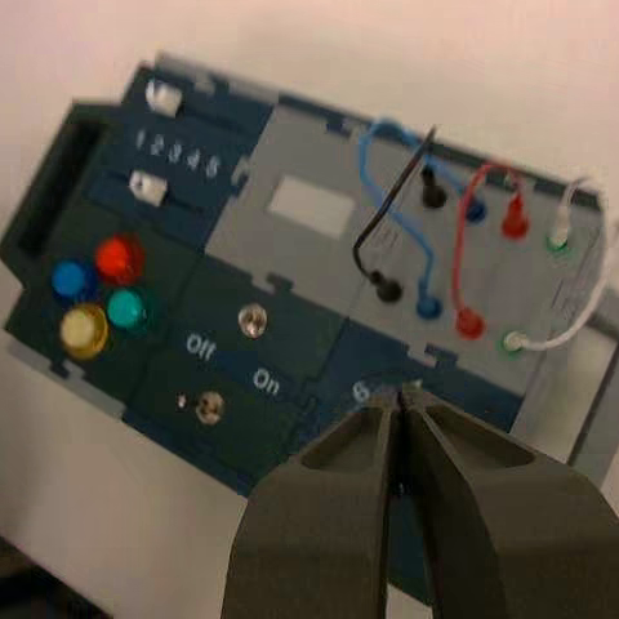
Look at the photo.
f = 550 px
(1) Looking at the yellow button, how wide is it? Use a full sentence.
Solution: The span of the yellow button from edge to edge is 2.8 cm.
(2) Looking at this photo, what's the depth of the yellow button? Use a full sentence.
Solution: Relative to the camera, the yellow button sits at a depth of 32.4 cm.
